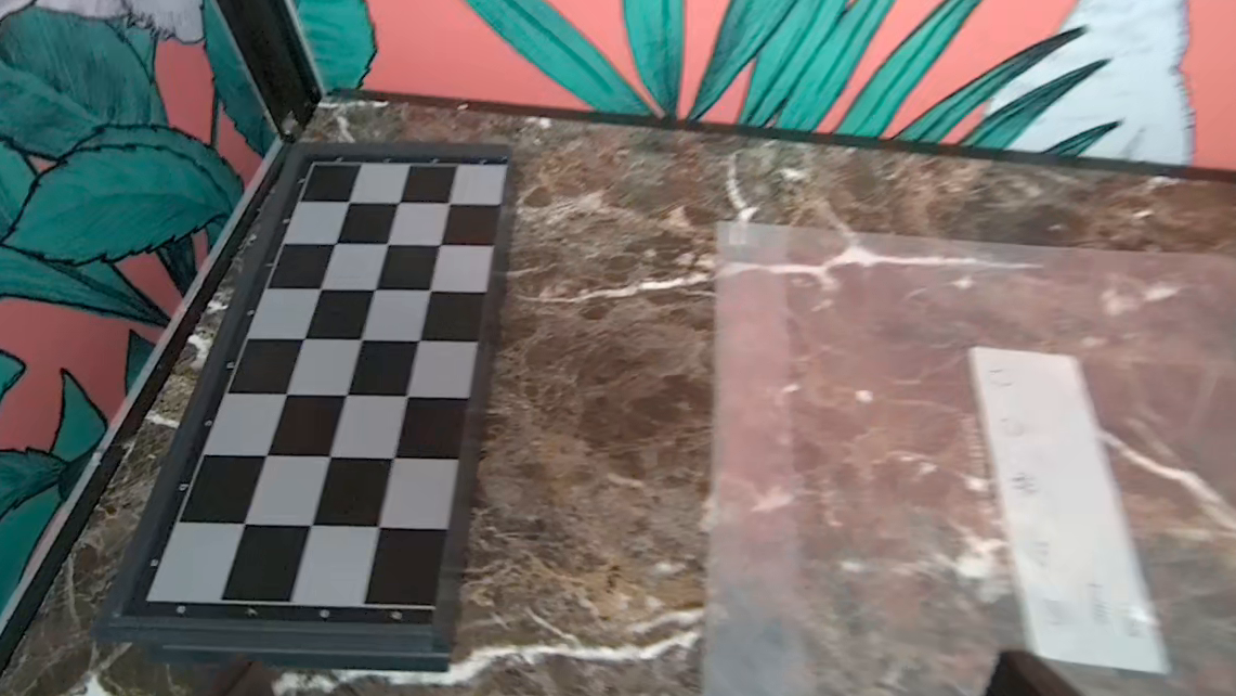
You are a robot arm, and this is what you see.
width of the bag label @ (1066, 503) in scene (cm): 5.8
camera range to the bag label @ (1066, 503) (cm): 33.2
